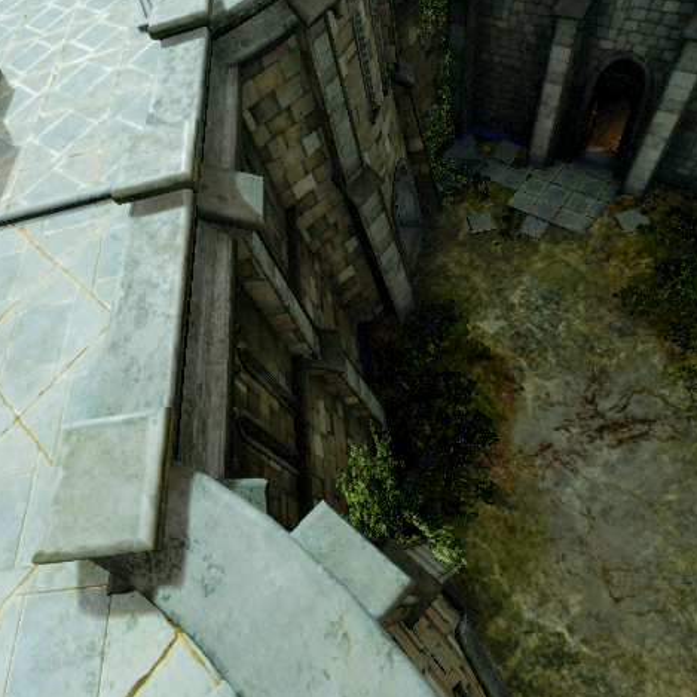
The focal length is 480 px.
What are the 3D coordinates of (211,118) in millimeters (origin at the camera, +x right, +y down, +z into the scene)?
(-1933, -3257, 6304)

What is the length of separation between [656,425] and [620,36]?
10489 mm

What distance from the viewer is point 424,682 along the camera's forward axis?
2.87 meters

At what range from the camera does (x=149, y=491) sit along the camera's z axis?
10.9 feet

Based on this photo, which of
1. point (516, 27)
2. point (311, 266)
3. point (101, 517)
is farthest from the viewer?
point (516, 27)

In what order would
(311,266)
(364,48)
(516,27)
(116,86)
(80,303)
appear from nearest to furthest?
(80,303) < (116,86) < (364,48) < (311,266) < (516,27)

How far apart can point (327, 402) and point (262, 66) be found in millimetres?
6693

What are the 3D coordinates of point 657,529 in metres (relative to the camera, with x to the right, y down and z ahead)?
(7.11, 4.10, 11.91)

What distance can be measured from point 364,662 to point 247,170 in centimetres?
718

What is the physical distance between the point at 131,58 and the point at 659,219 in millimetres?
15090

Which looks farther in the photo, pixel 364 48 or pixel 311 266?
pixel 311 266

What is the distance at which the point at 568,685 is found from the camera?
11.2 meters

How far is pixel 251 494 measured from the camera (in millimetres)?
4104

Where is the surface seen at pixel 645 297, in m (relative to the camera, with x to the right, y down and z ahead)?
(8.37, -1.51, 13.84)

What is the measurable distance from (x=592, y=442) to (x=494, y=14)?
13.0m

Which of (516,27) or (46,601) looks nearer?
(46,601)

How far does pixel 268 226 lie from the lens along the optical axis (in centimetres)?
876

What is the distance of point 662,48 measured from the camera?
485 inches

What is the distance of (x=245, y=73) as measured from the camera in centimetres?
762

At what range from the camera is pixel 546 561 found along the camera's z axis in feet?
39.7

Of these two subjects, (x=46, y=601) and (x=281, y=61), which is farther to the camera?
(x=281, y=61)

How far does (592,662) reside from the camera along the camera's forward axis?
11278 millimetres

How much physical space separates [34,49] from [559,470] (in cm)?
1449
